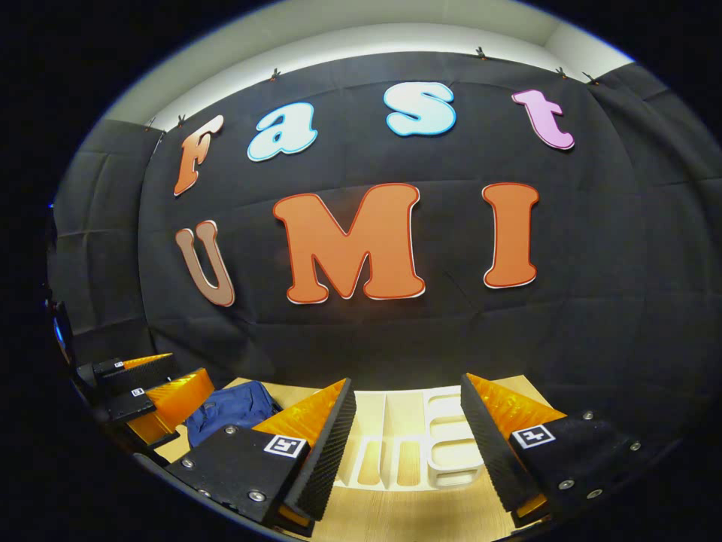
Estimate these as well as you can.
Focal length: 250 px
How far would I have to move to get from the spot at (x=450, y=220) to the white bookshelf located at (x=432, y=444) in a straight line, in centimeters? 52.7 centimeters
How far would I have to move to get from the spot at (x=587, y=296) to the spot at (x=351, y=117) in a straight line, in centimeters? 90.3 centimeters
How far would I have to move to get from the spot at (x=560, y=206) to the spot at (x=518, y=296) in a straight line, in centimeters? 32.1 centimeters
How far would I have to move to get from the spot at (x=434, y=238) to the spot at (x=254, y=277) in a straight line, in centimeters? 47.4 centimeters
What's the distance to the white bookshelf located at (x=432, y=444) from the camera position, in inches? 11.4 inches
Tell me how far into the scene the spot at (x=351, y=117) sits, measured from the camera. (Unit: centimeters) 51.9 centimeters
